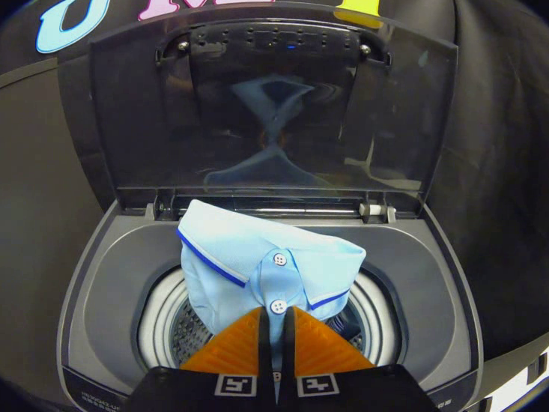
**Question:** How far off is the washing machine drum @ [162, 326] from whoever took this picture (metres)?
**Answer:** 0.228

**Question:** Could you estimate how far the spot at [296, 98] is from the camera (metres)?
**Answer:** 0.210

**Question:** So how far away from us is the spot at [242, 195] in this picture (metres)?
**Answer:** 0.270

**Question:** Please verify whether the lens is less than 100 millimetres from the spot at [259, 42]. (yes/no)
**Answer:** no

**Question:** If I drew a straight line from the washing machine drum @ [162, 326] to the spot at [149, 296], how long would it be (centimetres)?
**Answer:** 4.7

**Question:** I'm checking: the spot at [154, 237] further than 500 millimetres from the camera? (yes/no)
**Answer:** no

